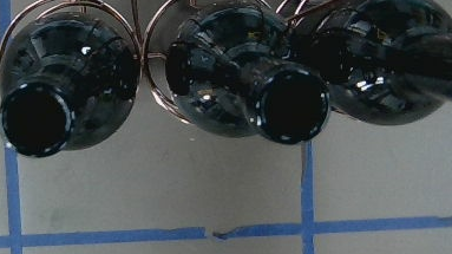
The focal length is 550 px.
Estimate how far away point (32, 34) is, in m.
0.265
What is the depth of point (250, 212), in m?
0.443
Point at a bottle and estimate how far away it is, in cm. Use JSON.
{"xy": [67, 70], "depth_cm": 21.1}
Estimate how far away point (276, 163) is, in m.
0.442
